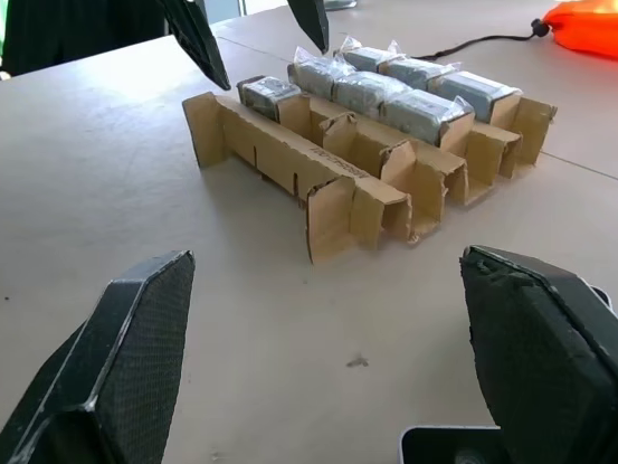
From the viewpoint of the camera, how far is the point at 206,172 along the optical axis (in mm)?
315

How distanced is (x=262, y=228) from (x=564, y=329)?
0.21 meters

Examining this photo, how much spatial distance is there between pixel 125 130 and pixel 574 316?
0.39 meters

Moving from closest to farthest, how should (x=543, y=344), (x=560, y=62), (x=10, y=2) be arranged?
(x=543, y=344) → (x=560, y=62) → (x=10, y=2)

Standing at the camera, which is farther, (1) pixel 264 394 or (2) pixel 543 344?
(1) pixel 264 394

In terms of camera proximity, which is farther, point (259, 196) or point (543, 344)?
point (259, 196)

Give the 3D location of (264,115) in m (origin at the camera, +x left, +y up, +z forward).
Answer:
(0.030, 0.078, 0.295)

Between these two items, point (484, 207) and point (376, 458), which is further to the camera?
point (484, 207)

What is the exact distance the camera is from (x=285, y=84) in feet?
0.99

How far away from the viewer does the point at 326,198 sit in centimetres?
21.1

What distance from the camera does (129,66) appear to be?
1.716 feet

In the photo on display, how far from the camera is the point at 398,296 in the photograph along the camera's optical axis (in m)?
0.21

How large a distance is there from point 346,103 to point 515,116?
0.10 m

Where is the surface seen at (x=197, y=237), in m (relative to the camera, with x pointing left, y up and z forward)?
(0.065, -0.003, 0.257)

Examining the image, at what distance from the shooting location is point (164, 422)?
0.256 feet

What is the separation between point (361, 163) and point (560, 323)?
20.9 centimetres

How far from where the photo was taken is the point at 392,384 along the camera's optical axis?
0.18 metres

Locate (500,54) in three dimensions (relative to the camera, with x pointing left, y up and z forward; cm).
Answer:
(-19.3, 18.0, 45.5)

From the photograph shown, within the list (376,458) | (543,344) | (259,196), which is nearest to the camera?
(543,344)

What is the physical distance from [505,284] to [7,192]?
0.34 metres

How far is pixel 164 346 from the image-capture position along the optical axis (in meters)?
0.08

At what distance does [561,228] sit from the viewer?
0.24m

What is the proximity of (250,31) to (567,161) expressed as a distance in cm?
44.5
